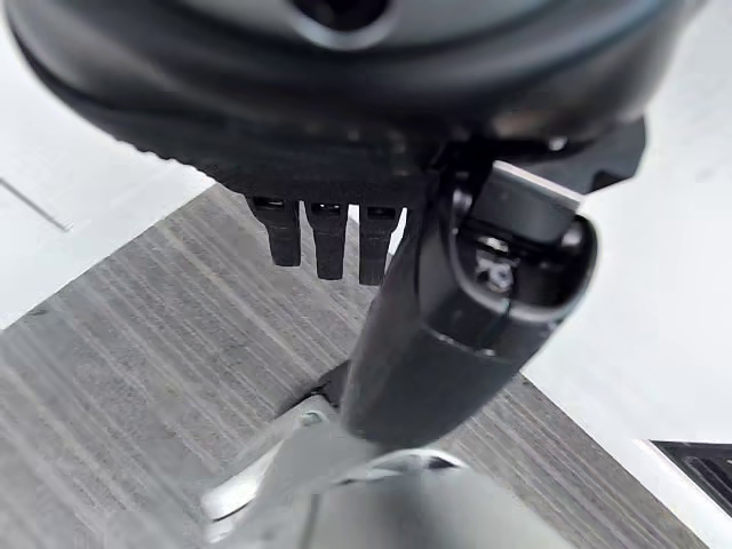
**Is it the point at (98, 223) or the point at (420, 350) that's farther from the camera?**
The point at (98, 223).

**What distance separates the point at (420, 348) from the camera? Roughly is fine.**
0.06m.

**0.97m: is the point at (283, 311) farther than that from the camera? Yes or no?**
No.

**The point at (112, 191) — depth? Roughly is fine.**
0.53m.

